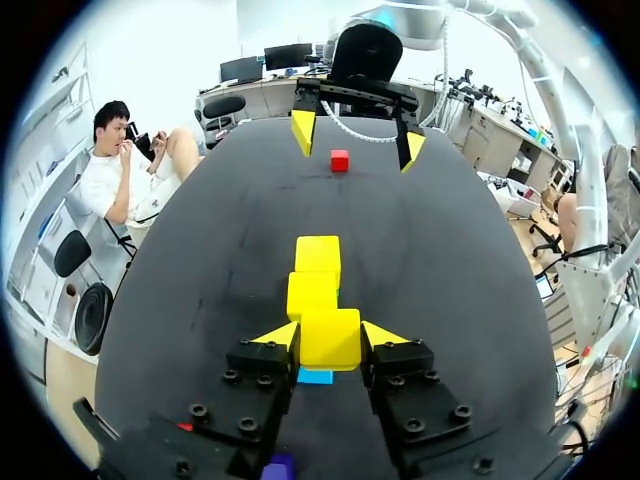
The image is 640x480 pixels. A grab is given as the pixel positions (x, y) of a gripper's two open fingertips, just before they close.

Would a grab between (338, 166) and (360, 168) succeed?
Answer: No

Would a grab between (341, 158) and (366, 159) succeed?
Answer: No

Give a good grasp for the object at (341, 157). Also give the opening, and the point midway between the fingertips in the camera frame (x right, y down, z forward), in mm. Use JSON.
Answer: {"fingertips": [[326, 164], [353, 165]], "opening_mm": 51, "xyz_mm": [19, -148, 373]}

